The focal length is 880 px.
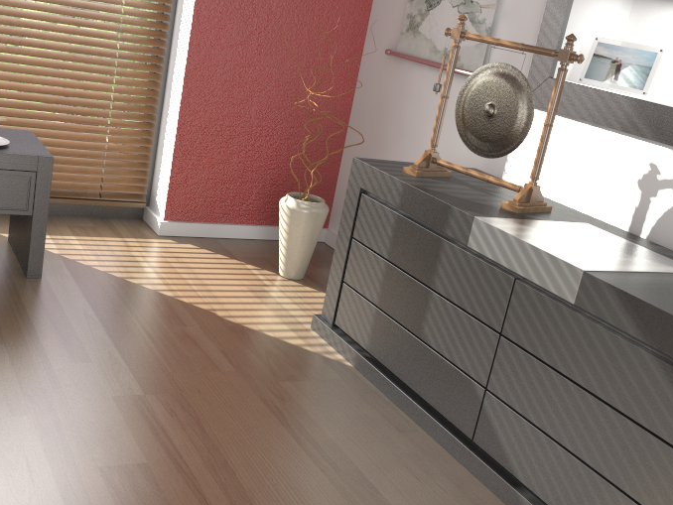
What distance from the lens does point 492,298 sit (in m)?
2.23

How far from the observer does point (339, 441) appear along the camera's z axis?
227 centimetres

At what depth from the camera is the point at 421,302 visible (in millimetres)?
2495

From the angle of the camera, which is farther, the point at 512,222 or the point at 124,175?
the point at 124,175

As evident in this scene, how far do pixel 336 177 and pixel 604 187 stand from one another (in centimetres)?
157

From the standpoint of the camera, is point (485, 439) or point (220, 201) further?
point (220, 201)

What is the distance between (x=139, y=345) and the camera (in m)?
2.59

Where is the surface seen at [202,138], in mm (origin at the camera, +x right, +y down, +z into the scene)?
(-556, -475, 3644)

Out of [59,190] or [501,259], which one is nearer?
[501,259]

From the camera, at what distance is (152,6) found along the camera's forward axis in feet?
11.6

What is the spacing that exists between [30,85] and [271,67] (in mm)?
978

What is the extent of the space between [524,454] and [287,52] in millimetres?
2162

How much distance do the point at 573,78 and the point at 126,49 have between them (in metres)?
1.76

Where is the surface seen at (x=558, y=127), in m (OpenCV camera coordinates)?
(0.70, -0.40, 2.84)

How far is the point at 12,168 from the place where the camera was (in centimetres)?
278

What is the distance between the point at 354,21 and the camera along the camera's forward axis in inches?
150

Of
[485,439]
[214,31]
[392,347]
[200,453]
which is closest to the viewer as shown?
[200,453]

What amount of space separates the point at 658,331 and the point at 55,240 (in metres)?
2.34

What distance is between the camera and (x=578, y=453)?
1975 millimetres

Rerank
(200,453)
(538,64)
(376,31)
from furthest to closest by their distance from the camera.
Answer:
1. (376,31)
2. (538,64)
3. (200,453)

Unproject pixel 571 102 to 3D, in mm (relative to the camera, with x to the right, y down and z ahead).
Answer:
(726, -465, 2765)

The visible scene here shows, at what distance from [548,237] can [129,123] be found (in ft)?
6.78

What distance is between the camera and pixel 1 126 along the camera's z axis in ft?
11.2
